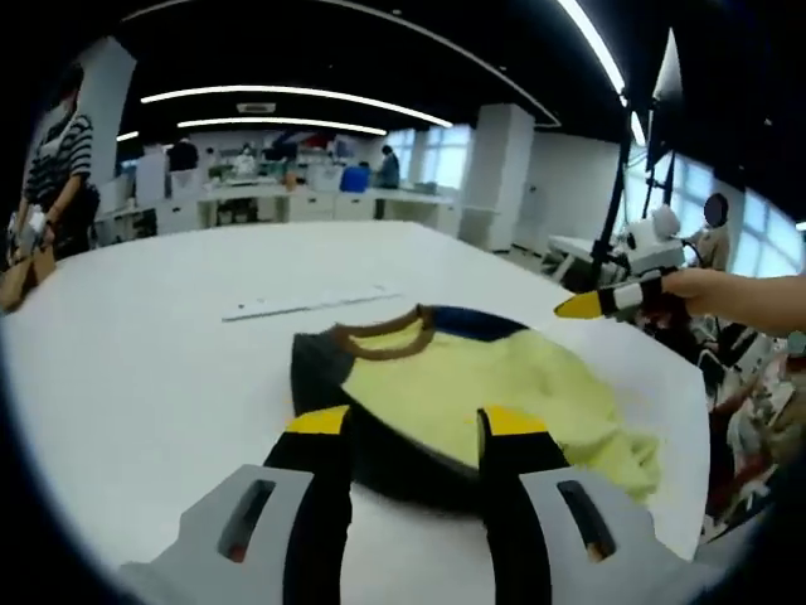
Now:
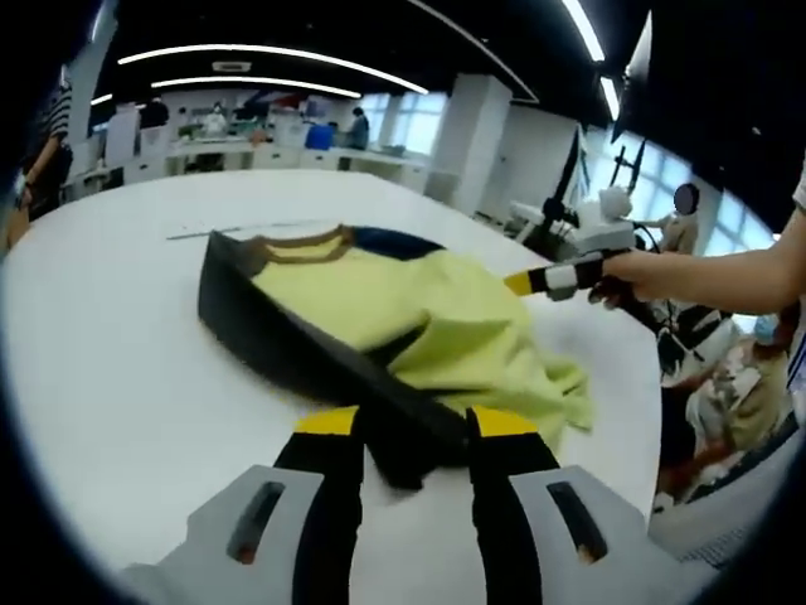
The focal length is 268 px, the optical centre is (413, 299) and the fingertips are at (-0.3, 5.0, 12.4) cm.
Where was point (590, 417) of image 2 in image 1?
[657, 478]
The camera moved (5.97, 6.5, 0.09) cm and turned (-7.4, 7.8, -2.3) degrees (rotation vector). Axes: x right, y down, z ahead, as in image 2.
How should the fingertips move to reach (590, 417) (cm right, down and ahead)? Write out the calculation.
In image 1: (657, 478)
Lens distortion: too large to triangulate
Depth by eye ≈ 18.7 cm
Right of the camera ≈ 16.1 cm
Down from the camera ≈ 10.8 cm
Offset = (right, down, depth) - fingertips = (16.1, 10.8, 18.7) - (-0.3, 5.0, 12.4) = (16.4, 5.8, 6.3) cm
Between the fingers? no
